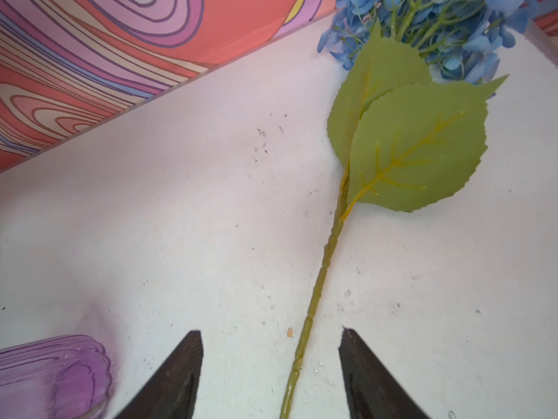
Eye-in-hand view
How far from the camera would you say the table located at [131, 217] is (millimetres)? No need to be exact. Answer in JSON. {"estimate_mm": 323}
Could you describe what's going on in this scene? An artificial-looking flower with a long green stem, two leaves and blue petals lies on a scuffed white surface. Two dark gripper fingers reach in from the bottom edge, and a see-through purple object sits at the lower left. A swirly, colorful pattern runs along the top.
Can you tell if point [462, 36] is more than 100 mm away from the camera? Answer in JSON. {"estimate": true}
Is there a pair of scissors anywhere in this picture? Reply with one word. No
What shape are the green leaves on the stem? They are broad and oval, with toothed edges and pointed tips.
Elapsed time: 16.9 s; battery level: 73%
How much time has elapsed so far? The elapsed time is 16.9 s.
Any idea how far the table located at [131, 217] is from the hydrangea located at [413, 145] (millimetres)? No need to be exact. Answer in JSON. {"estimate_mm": 350}
